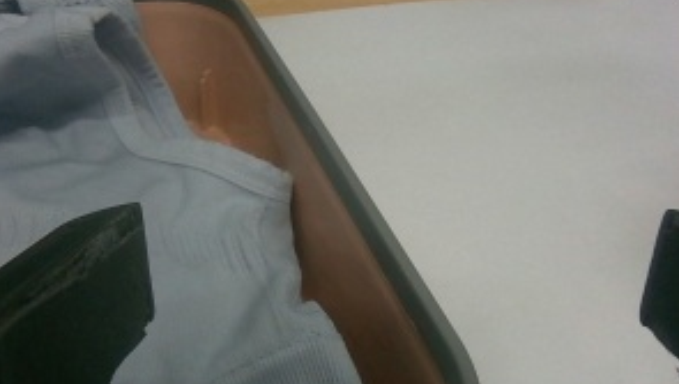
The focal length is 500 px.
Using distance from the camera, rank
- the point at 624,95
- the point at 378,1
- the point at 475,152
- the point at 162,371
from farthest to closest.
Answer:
the point at 378,1
the point at 624,95
the point at 475,152
the point at 162,371

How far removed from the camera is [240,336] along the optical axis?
6.15 inches

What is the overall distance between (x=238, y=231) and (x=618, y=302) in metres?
0.205

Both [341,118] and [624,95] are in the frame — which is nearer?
[341,118]

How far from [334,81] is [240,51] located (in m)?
0.127

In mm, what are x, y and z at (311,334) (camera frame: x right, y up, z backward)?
(-8, -44, -154)

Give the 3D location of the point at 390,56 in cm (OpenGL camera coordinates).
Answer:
(4.1, 11.0, -40.7)

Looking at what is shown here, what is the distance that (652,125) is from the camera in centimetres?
38.6

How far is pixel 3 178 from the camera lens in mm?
206

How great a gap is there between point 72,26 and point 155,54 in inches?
3.16

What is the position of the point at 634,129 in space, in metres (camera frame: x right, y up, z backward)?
(0.226, 0.048, -0.378)

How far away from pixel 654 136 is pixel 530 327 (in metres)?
0.224

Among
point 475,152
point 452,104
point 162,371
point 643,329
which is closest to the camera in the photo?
point 162,371

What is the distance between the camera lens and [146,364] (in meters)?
0.149

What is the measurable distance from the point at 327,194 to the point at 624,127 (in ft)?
0.983

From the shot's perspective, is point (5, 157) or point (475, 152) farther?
point (475, 152)

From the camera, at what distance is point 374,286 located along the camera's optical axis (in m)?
0.163

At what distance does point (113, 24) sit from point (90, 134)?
0.175 ft

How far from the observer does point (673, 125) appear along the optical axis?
0.389m

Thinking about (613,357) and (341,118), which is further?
(341,118)

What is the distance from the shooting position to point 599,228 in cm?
29.8

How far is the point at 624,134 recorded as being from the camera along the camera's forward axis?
37.2cm

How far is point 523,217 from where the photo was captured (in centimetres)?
29.7
